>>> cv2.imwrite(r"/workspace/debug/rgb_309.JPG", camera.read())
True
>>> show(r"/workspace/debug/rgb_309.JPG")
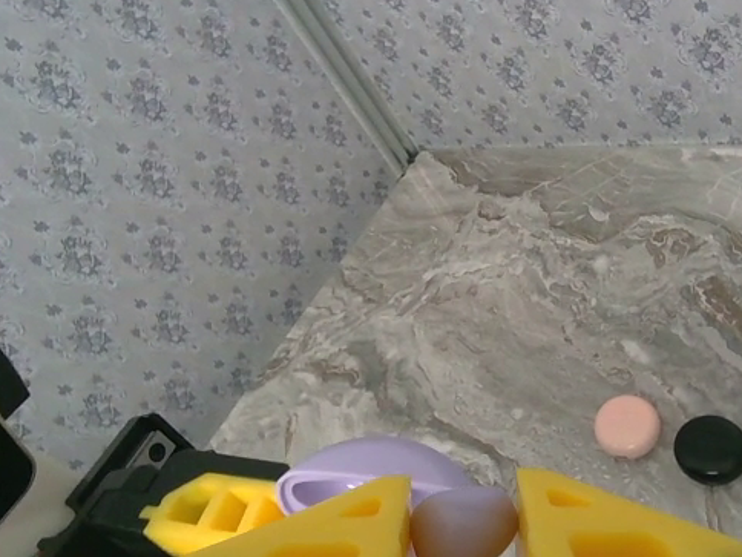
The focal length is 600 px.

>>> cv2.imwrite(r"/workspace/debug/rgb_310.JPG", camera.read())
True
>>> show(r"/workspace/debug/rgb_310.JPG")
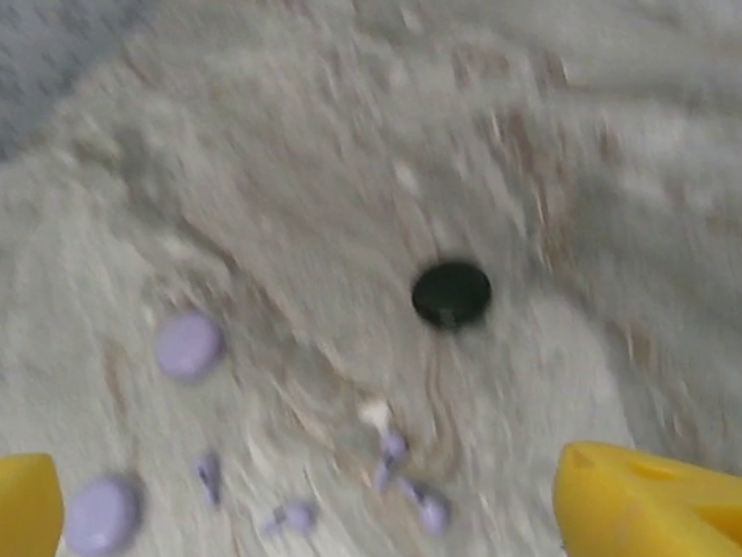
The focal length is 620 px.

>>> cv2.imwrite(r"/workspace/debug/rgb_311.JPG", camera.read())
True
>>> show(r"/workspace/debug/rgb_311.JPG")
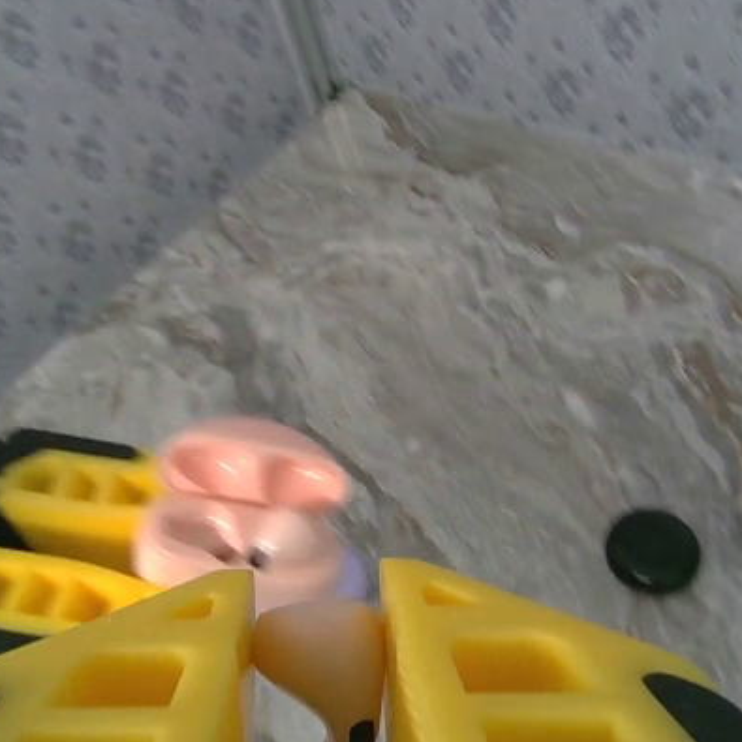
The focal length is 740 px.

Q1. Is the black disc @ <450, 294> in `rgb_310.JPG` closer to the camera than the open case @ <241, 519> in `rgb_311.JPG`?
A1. nope

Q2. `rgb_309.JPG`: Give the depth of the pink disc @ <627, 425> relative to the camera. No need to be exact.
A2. about 448 mm

